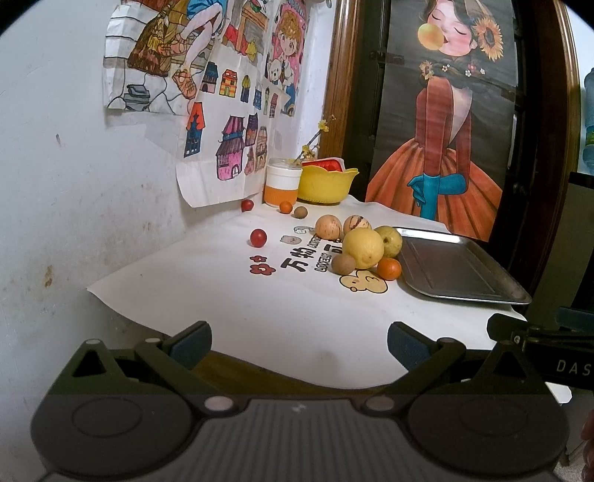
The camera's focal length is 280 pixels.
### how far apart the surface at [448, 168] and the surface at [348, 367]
1045 mm

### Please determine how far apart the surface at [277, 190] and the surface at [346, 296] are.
393 mm

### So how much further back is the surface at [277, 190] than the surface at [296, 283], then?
311 mm

